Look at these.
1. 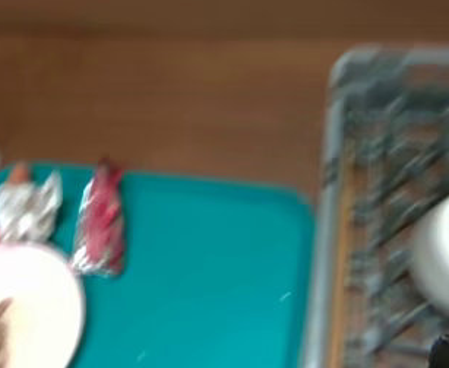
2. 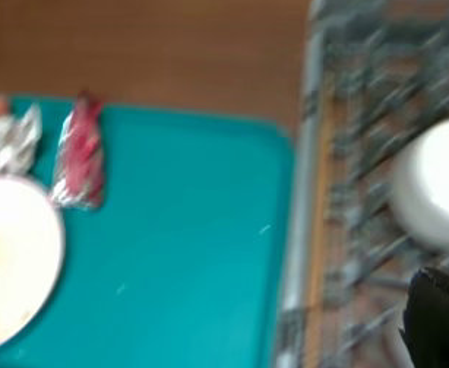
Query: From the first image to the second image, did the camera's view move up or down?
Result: Down
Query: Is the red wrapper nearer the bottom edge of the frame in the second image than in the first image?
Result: No
